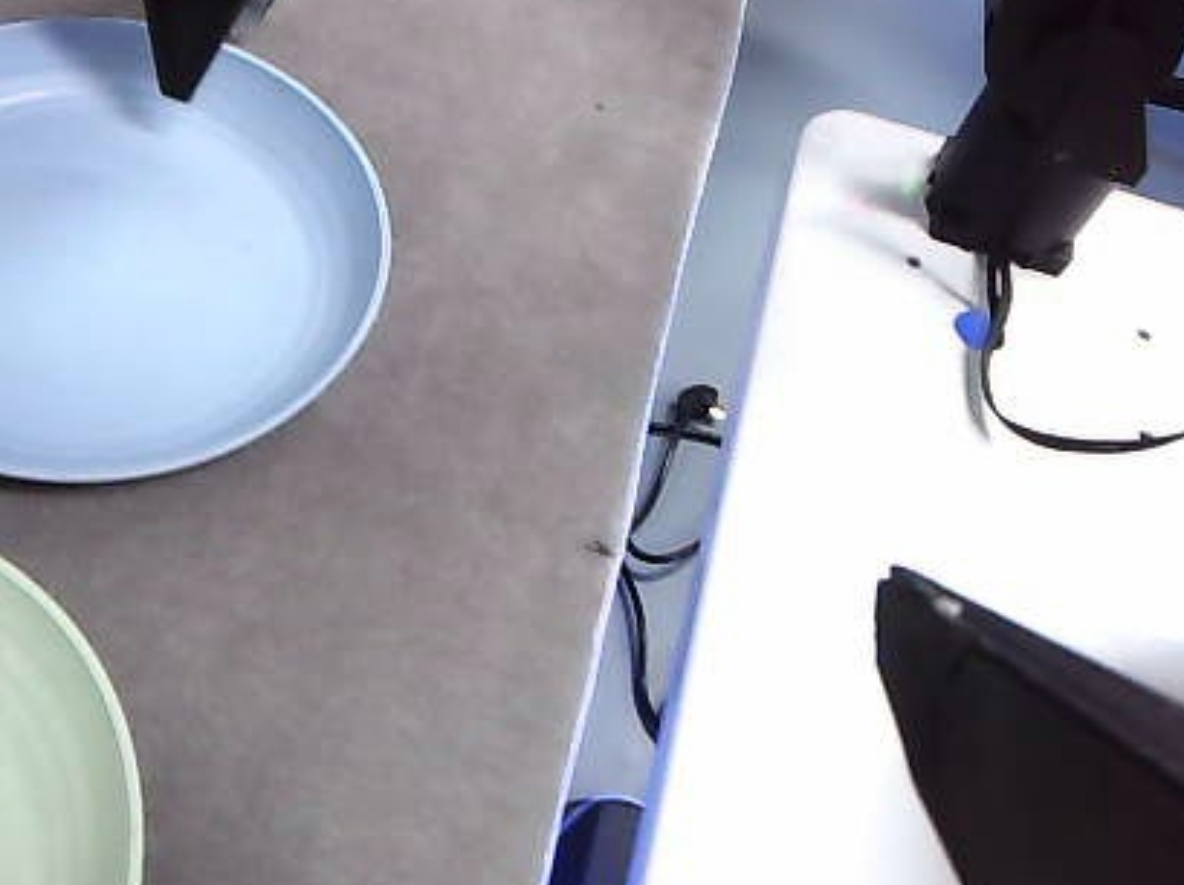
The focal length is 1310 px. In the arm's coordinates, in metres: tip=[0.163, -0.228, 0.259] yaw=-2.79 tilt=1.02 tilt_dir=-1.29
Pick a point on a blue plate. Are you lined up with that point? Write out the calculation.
Blue plate: at (56, 270)
Going straight down, the gripper lands: below the image
Error right in the image ≈ -0.107 m
Error up in the image ≈ 0.242 m
Image right, in the arm's axes = (cos(yaw), sin(yaw)) = (cos(-2.79), sin(-2.79)) = (-0.939, -0.344)
Image up, in the arm's axes = (-sin(yaw), cos(yaw)) = (0.344, -0.939)
Move = error right × image right + error up × image up = -0.107 × (-0.939, -0.344) + 0.242 × (0.344, -0.939) = (0.184, -0.190) m
Goal = tip + move = (0.163, -0.228) + (0.184, -0.190) = (0.347, -0.418) m
Distance to move = √(0.184² + (-0.190)²) = 0.264 m
Lined up (within 0.02 m)? 0.264 ≥ 0.02, so no
